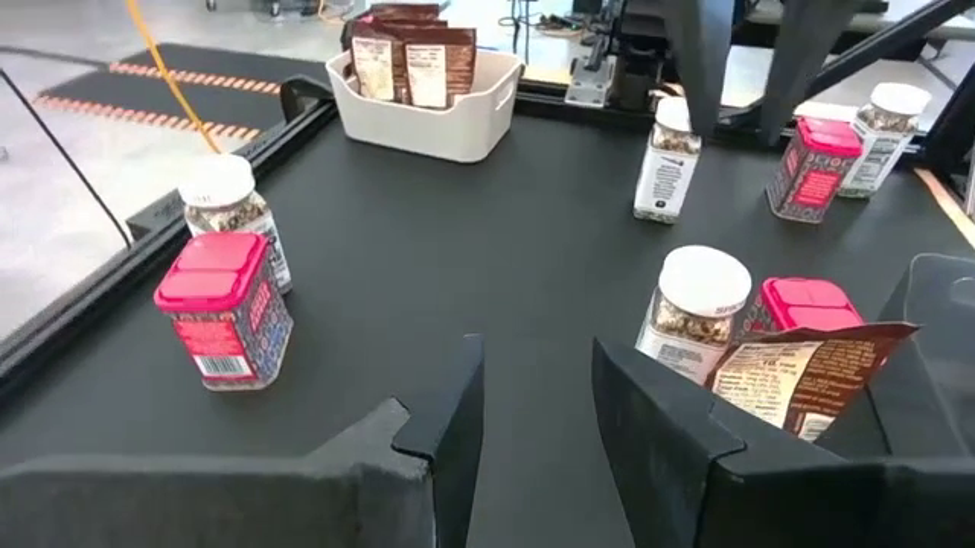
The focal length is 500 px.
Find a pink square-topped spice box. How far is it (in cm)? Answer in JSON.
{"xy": [221, 302], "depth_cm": 26.8}
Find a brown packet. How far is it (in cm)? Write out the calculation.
Location: (437, 47)
Edges: (407, 67), (474, 67)
Size in the image = 474 - 407 = 67 px
Real size ≈ 6.9 cm
Distance = focal length * real size / size in the image = 500 * 6.9 / 67 = 51.5 cm
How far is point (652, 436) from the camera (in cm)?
7.4
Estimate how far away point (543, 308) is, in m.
0.39
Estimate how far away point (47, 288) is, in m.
1.59
